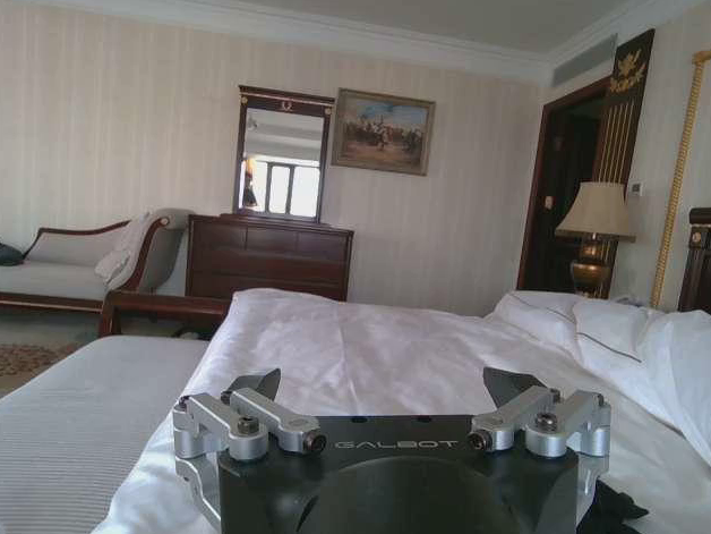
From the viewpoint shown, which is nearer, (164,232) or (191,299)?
(191,299)

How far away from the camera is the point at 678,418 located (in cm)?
85.9

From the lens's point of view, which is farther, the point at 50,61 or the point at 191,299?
the point at 50,61

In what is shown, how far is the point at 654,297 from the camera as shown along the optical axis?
2.38 metres

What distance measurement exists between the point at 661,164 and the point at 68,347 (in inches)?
140.57

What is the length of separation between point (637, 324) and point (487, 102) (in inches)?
117.11

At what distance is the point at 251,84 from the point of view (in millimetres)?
3457

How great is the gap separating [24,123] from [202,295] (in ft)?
6.08

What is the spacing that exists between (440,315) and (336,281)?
5.276ft

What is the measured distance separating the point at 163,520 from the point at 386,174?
3.41 meters

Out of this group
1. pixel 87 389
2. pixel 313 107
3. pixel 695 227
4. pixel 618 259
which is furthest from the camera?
pixel 313 107

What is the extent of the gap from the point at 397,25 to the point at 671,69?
1.89 meters

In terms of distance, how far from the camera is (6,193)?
3.31 m

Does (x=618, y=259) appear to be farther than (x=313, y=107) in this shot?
No

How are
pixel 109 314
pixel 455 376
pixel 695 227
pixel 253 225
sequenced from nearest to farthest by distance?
pixel 455 376 < pixel 109 314 < pixel 695 227 < pixel 253 225

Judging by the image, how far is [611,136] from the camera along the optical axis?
2838 mm

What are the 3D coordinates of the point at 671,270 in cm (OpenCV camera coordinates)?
(165.0, 1.8, 229.6)

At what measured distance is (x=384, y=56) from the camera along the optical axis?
356.5 centimetres

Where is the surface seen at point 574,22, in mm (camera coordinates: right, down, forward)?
(1529, -1708, 3108)

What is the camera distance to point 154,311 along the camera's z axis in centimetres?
166.7

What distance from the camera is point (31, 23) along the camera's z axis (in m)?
3.22

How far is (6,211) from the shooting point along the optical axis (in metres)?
3.32

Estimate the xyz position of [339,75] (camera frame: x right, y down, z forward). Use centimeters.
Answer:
(-13.0, -150.9, 353.7)
